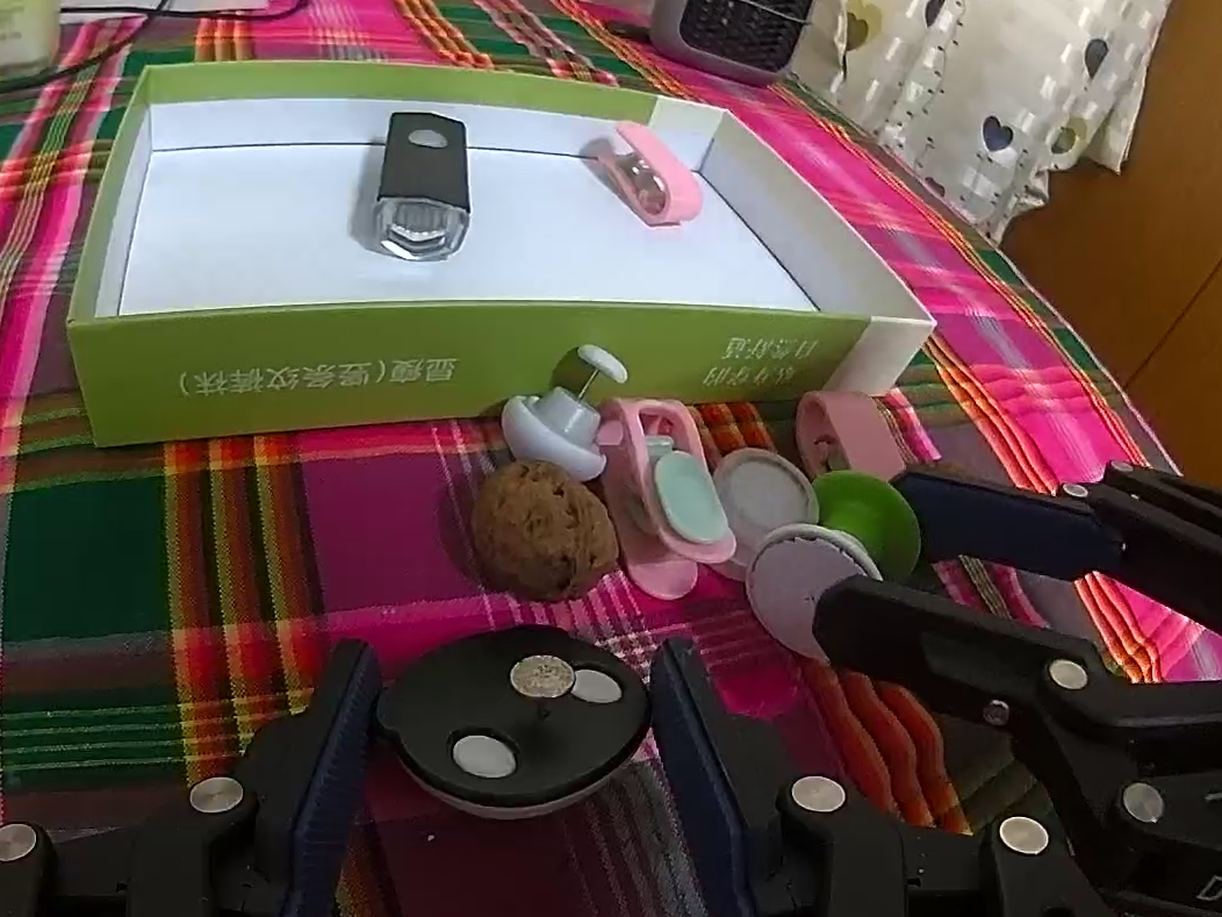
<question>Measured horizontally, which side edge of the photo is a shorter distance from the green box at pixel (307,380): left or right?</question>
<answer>Left.</answer>
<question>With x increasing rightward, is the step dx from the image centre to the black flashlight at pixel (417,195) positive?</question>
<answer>No.</answer>
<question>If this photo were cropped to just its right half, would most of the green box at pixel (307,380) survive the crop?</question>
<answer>No.</answer>
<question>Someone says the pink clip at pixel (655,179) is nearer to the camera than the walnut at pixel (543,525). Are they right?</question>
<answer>No.</answer>
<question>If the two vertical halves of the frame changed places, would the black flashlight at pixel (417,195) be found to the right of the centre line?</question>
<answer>Yes.</answer>
